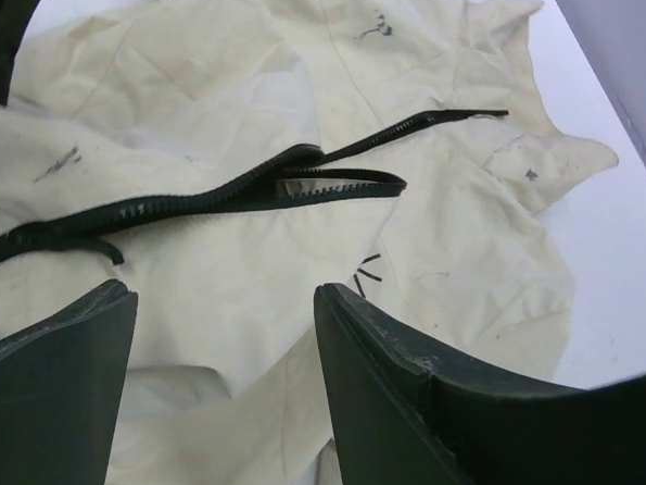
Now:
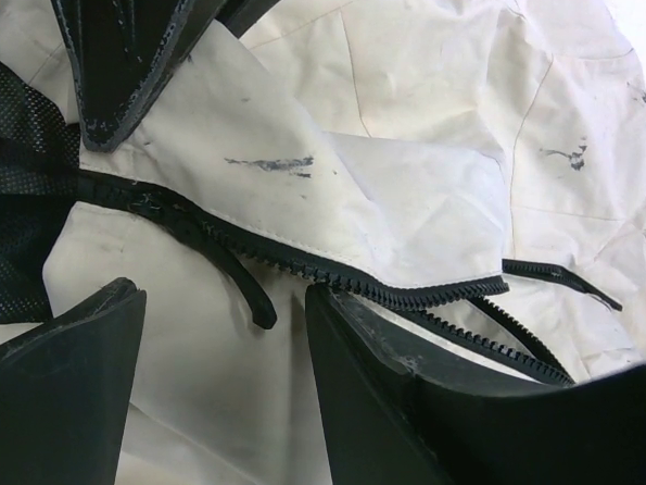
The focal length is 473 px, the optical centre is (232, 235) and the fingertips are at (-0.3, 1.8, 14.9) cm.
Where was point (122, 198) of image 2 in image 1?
[7, 248]
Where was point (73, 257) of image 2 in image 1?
out of view
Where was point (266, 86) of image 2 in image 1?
[24, 120]
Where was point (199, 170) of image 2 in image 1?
[26, 198]
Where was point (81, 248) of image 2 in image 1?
out of view
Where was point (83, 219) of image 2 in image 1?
out of view
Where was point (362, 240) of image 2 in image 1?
[148, 177]
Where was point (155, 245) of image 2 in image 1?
[45, 262]
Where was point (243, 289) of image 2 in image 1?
[106, 253]
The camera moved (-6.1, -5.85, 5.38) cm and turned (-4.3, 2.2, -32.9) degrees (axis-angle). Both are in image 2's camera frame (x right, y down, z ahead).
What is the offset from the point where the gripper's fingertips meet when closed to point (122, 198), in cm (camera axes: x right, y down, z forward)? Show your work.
Same point in image 1: (7, 248)
Lens distortion: small
With the camera's turn undone = (7, 248) rotated by (4.3, -2.2, 32.9) degrees = (23, 81)
Shift in y = 81 - 198 = -117 px
Pixels from centre = 81 - 235 = -154 px
Depth = (focal length * move down - pixels from centre * move ahead) / shift = (473 * (-5.85) - (-154) * 5.38) / (-117) = (-2767.05 - (-828.52)) / (-117) = -1938.53 / (-117) = 16.6 cm
Right of the camera = (x - centre x) * depth / focal length = (122 - 232) * 16.6 / 473 = -3.9 cm
Down from the camera = (y - centre y) * depth / focal length = (198 - 235) * 16.6 / 473 = -1.3 cm
Offset = (right, down, depth) - fingertips = (-3.9, -1.3, 16.6) - (-0.3, 1.8, 14.9) = (-3.6, -3.1, 1.7) cm
Between the fingers? no
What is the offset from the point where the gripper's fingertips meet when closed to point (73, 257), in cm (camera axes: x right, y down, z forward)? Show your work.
Same point in image 1: out of view, so can't triangulate
Depth ≈ 16.2 cm
Right of the camera = (x - centre x) * depth / focal length = (73 - 232) * 16.2 / 473 = -5.4 cm
Down from the camera = (y - centre y) * depth / focal length = (257 - 235) * 16.2 / 473 = 0.8 cm
Offset = (right, down, depth) - fingertips = (-5.4, 0.8, 16.2) - (-0.3, 1.8, 14.9) = (-5.1, -1.0, 1.3) cm
Between the fingers? no
